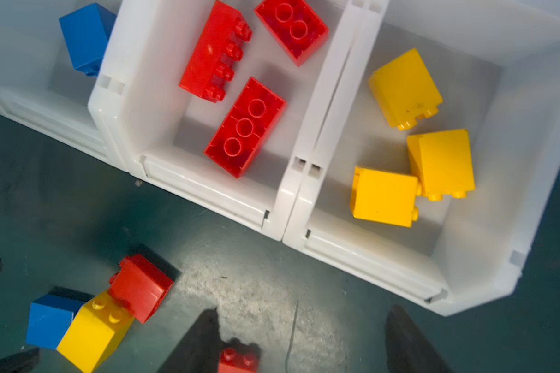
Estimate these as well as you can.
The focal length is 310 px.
Increasing the gripper's distance from the yellow lego at (402, 86) requires a lateral move to the left.
The horizontal direction the yellow lego at (402, 86) must move in the image to reach the blue lego at (86, 27) is left.
Left/right direction to push the blue lego at (86, 27) to the yellow brick at (384, 192): right.
The answer for where the yellow brick at (384, 192) is vertically in the image relative to the yellow lego at (402, 86) is down.
Considering only the image's vertical axis, the way the blue lego at (86, 27) lies from the yellow brick at (384, 192) is up.
